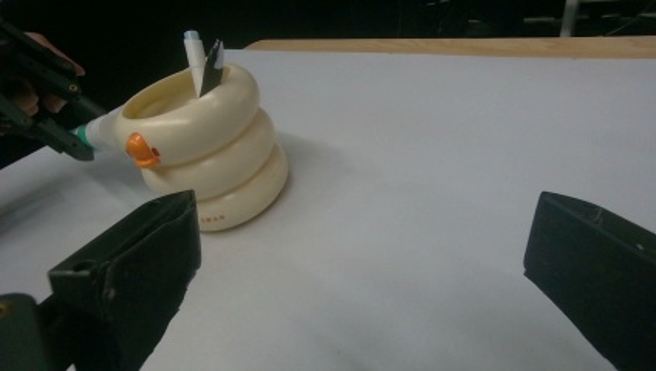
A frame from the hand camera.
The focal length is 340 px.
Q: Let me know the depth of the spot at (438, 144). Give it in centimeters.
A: 27.1 cm or so.
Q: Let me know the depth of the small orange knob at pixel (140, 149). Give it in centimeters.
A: 19.7 cm or so.
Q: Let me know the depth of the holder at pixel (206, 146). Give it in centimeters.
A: 20.7 cm or so.
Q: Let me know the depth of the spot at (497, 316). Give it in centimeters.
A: 16.1 cm or so.
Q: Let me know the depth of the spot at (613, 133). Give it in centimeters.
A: 23.2 cm or so.
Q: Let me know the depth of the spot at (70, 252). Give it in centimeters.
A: 28.9 cm or so.
